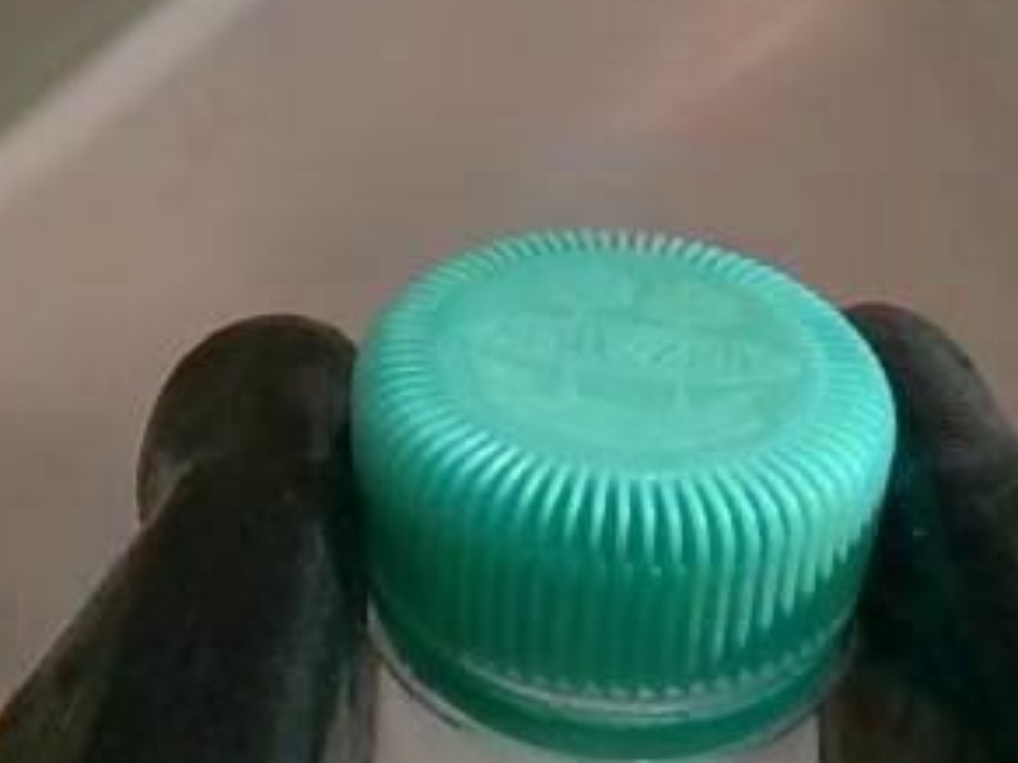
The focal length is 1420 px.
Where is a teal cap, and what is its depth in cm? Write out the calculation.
Position in the image: (624, 425)
Edges: (365, 497), (883, 497)
Span in the image = 883 - 365 = 518 px
Physical span: about 2.7 cm
Depth = focal length * physical span / span in the image = 1420 * 2.7 / 518 = 7.4 cm
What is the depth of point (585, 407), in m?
0.075
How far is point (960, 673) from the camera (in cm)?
6.5
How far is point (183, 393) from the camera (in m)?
0.085
